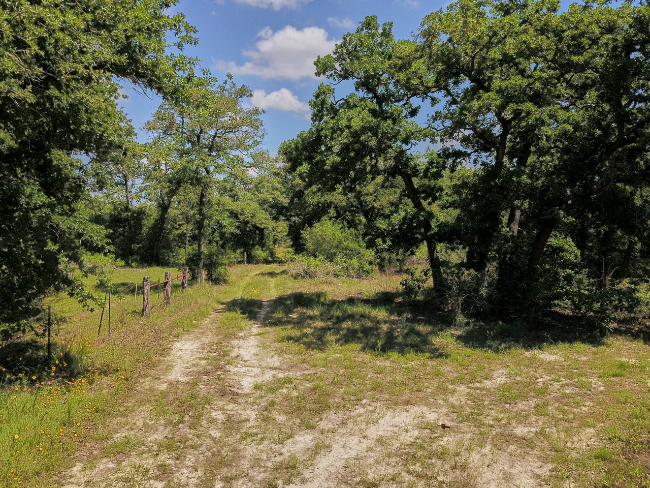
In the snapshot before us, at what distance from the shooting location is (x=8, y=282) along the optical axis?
19.0 ft

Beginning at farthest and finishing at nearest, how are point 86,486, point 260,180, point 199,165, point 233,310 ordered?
point 260,180 → point 199,165 → point 233,310 → point 86,486

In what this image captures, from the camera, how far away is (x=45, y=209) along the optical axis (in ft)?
19.2

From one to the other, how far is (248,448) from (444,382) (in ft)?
13.7

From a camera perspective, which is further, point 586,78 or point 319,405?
point 586,78

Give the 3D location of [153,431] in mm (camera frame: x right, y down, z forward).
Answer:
(-2516, 2755, 5008)

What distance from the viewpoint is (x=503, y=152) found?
11234 mm

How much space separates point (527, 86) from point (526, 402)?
8.40 m

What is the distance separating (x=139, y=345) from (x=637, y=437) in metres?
9.72

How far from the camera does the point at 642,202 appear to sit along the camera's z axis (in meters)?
10.6

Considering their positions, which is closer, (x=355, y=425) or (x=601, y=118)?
(x=355, y=425)

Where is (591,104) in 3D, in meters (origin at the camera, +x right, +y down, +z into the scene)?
(7.97, -4.17, 10.20)

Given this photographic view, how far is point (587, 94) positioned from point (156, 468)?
46.8ft

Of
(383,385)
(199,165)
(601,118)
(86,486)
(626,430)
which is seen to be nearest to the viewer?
(86,486)

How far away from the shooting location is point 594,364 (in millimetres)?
7711

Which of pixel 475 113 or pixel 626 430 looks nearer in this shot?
pixel 626 430

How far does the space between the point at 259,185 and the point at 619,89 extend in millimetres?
18318

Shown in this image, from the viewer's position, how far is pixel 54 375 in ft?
21.0

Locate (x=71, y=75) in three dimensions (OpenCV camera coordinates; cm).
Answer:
(-380, -251, 511)

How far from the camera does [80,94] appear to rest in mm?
5109

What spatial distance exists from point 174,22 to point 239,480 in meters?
8.13

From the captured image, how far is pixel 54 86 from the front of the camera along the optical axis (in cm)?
515

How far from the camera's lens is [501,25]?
33.1 ft
